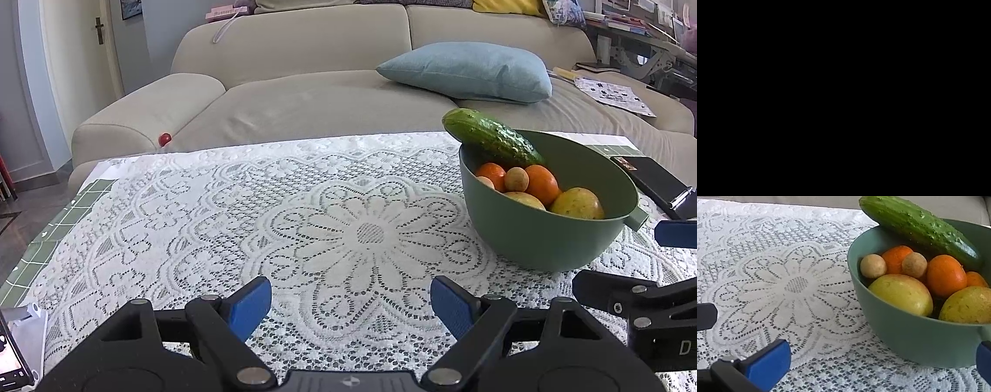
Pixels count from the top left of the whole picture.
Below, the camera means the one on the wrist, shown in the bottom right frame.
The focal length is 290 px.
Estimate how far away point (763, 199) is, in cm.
69.3
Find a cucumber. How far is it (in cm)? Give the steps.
Pixel: (919, 225)
Opposite edges: (913, 243), (931, 213)
Size in the image = sqrt((931 - 913)^2 + (243 - 213)^2) = 35 px
Actual size ≈ 4.0 cm
Distance from the camera = focal length * actual size / size in the image = 290 * 4.0 / 35 = 33.1 cm
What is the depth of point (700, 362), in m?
0.242
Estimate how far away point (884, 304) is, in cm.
20.5
